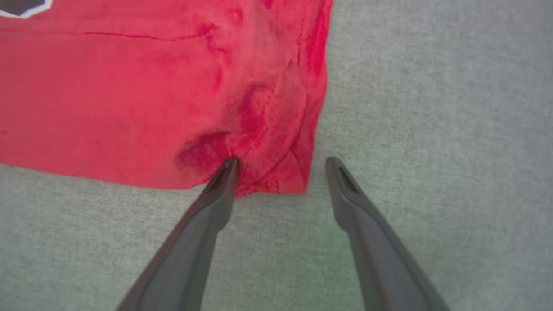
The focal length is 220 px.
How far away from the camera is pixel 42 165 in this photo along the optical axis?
3.99 inches

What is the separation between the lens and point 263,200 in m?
0.106

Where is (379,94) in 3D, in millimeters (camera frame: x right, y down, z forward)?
(52, -31, 109)

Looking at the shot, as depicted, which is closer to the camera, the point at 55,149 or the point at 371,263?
the point at 371,263

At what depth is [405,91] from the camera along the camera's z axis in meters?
0.110

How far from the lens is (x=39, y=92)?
0.097 metres

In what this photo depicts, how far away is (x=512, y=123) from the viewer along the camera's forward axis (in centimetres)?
11.4

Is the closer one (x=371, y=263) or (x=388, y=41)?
(x=371, y=263)

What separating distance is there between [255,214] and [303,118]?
51 millimetres

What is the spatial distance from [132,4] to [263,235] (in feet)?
0.417

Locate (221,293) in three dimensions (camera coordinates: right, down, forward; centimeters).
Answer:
(-2.7, 6.7, 10.7)

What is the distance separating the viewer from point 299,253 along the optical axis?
0.107 meters

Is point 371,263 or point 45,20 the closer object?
point 371,263

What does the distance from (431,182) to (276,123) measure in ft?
0.279

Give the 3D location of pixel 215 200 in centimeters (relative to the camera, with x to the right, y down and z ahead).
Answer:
(-2.2, 1.6, 8.0)

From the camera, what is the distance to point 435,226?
0.110 m

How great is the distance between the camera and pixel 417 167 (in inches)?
4.31

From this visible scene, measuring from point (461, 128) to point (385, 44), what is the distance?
0.059 m

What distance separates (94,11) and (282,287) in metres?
0.161

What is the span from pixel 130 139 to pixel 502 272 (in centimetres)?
20.4

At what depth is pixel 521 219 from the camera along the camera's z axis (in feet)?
0.371
